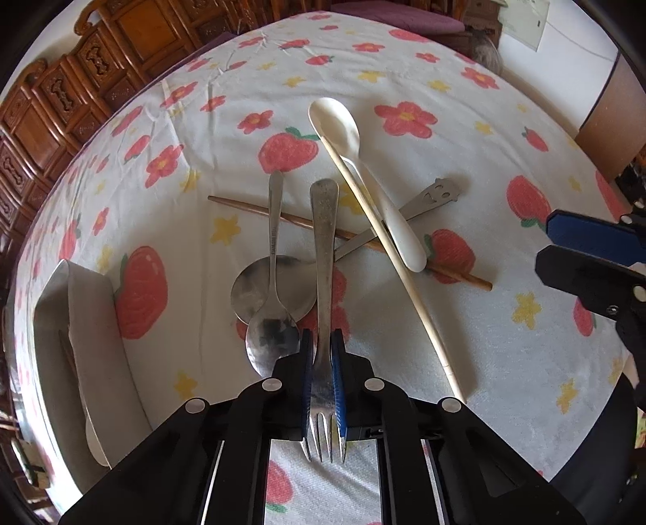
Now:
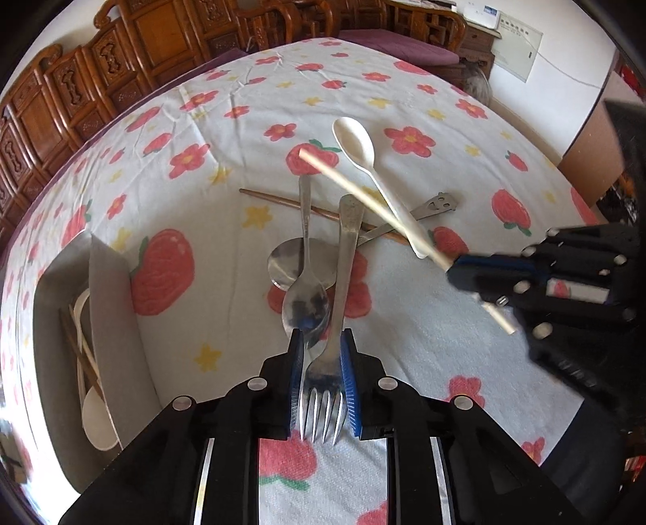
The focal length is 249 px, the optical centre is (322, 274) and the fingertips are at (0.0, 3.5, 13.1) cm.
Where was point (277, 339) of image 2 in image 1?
[246, 370]
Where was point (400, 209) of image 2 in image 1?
[387, 207]
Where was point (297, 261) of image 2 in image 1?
[265, 282]
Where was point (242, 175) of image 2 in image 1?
[212, 178]
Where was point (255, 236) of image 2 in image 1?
[222, 253]
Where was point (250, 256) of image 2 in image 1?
[218, 277]
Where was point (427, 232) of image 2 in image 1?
[423, 237]
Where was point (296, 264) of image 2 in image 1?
[264, 285]
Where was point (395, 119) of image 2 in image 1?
[388, 94]
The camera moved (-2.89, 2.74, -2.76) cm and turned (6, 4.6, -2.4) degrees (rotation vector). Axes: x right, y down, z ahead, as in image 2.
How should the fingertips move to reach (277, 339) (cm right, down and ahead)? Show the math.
Same point in image 1: (246, 370)
Lens distortion: too large to triangulate
Depth ≈ 15.1 cm
Right of the camera ≈ -2.9 cm
Down from the camera ≈ 4.0 cm
Offset = (right, down, depth) - fingertips = (-2.9, 4.0, 15.1) - (0.0, 3.5, 13.1) = (-2.9, 0.5, 2.0) cm
Between the fingers? no
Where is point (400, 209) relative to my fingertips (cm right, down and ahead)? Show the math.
Same point in image 1: (387, 207)
Lens distortion: small
With the camera's turn undone = (387, 207) rotated by (-6, -4.6, 2.4) degrees = (367, 237)
Parallax in x = 367 - 400 = -33 px
Pixels from centre = 367 - 322 = 45 px
Depth = (focal length · move right - pixels from centre · move ahead) / parallax = (249 · (-2.89) - 45 · (-2.76)) / (-33) = (-719.61 - (-124.2)) / (-33) = -595.41 / (-33) = 18.0 cm
Right of the camera ≈ 6.0 cm
Down from the camera ≈ -5.1 cm
Offset = (right, down, depth) - fingertips = (6.0, -5.1, 18.0) - (0.0, 3.5, 13.1) = (6.0, -8.6, 4.9) cm
Between the fingers? no
